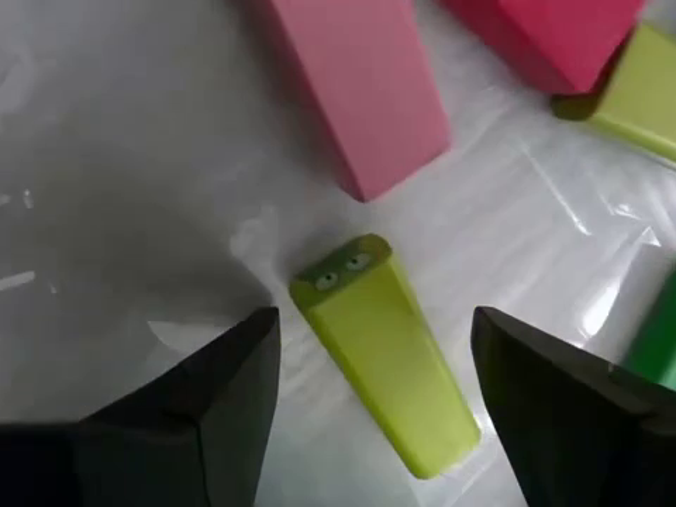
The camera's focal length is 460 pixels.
How far would I have to move to get from the pink block @ <355, 78> to the lime block @ <386, 371> in a straight line? No need to be exact.

7 cm

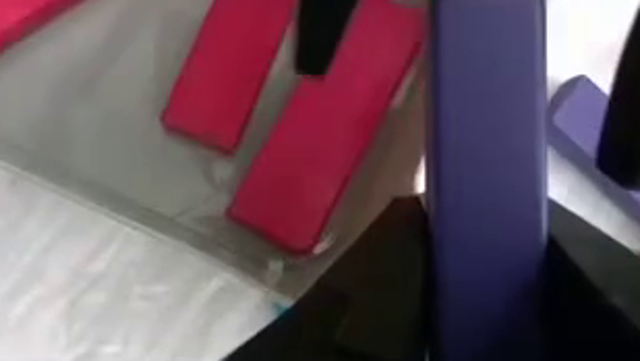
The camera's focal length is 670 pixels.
How far would I have to move to get from the purple block @ <487, 191> to the spot at pixel <317, 291> in a straight line? No need to be exact.

3 cm

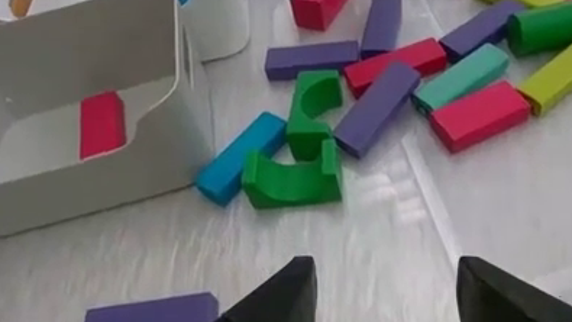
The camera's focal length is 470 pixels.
How far would I have to move to get from the spot at pixel <487, 306> to the spot at pixel <523, 125> in a straight line? No need to be exact.

27 cm

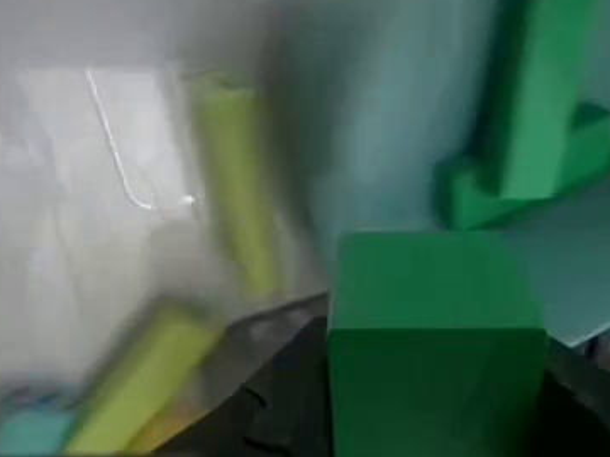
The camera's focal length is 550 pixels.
How far would I have to move to get from the green block @ <436, 352> to the spot at pixel <19, 112> in a straight line? No need to be exact.

15 cm

